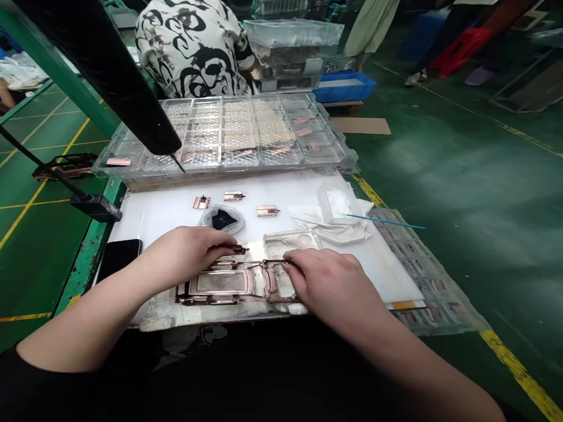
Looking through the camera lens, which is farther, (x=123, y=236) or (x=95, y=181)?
(x=95, y=181)

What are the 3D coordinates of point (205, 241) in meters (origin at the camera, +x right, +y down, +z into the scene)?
(-0.098, 0.052, 0.222)

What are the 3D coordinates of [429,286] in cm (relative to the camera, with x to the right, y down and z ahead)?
(52.2, 36.7, 81.2)

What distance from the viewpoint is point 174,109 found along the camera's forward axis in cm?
51.5

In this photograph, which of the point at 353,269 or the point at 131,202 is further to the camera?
the point at 131,202

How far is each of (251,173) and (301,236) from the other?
0.963 ft

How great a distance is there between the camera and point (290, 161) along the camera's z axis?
417 millimetres

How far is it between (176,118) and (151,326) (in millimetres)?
654

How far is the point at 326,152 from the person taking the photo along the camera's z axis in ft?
1.520

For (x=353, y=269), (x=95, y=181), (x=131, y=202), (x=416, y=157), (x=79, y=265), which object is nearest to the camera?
(x=353, y=269)

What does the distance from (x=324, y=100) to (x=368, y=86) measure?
46.0 centimetres

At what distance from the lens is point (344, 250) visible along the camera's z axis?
0.414m

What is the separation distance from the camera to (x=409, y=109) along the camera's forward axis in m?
2.325

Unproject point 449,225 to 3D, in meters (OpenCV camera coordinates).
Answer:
(1.101, 0.132, 1.546)

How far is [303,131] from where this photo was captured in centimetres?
51.5

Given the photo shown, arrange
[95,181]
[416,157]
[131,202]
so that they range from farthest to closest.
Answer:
[416,157]
[95,181]
[131,202]

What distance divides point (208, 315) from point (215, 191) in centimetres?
35.3

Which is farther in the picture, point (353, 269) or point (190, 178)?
point (190, 178)

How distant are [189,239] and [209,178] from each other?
35.6 centimetres

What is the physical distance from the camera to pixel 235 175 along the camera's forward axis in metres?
0.513

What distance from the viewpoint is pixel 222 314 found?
0.290 meters

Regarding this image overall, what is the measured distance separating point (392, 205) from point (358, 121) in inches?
46.48

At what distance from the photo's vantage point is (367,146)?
1.963 meters
